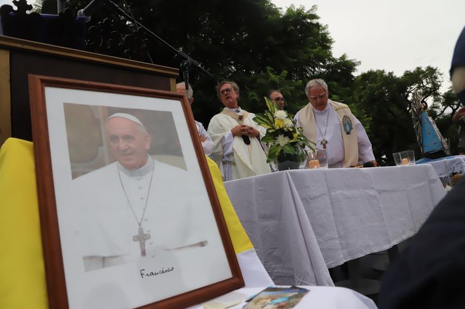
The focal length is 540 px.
1. If you measured straight from the flower bouquet at column 283, row 138 to the glass vase at column 290, row 160 with a ruler, what would you get (m)? Just the number.
0.16
2. Please, the length of the flower bouquet (m)? Just the number.
0.52
3. how long is the thing, the glass vase
(Unit: m) Just the number.
0.23
4. Quick one: depth of the flower bouquet (m)? Just the number.
3.60
